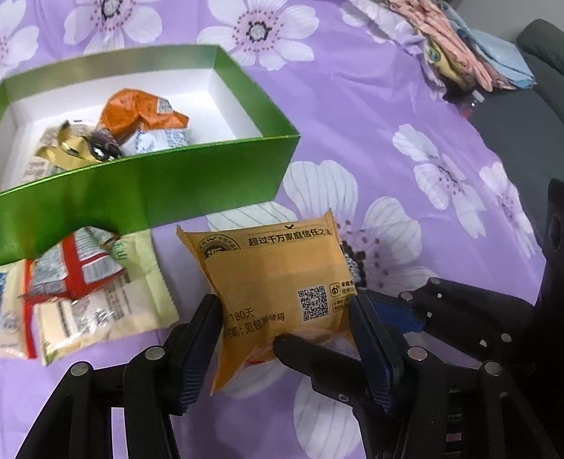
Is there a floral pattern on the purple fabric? Yes, the purple fabric has a pattern of pale flowers.
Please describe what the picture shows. The picture shows a black robotic gripper at work over a purple floral cloth, with a green-sided open box and several small, shiny wrapped packets nearby.
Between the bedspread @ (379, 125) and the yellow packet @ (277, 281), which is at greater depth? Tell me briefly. The bedspread is more distant.
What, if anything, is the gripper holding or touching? The gripper is holding a gold-coloured packet with printed characters and a square code on it.
